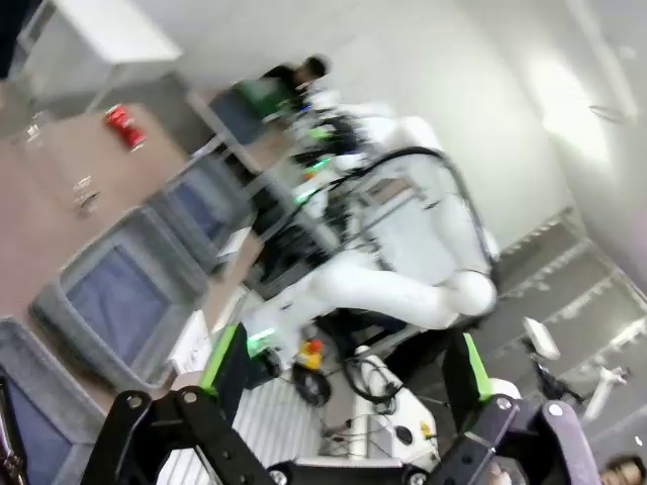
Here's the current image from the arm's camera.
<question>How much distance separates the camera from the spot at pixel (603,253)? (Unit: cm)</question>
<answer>279.8 centimeters, roughly.</answer>
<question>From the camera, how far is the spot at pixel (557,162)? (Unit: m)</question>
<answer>The spot at pixel (557,162) sits about 3.243 meters away.</answer>
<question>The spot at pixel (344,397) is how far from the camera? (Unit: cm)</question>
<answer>Depth: 121.3 centimeters.</answer>
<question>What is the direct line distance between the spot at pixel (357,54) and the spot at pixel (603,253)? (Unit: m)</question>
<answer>Just about 3.002 meters.</answer>
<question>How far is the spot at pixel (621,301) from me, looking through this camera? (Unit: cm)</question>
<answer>It's about 230.6 centimeters away.</answer>
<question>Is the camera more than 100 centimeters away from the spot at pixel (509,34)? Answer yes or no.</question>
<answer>Yes.</answer>
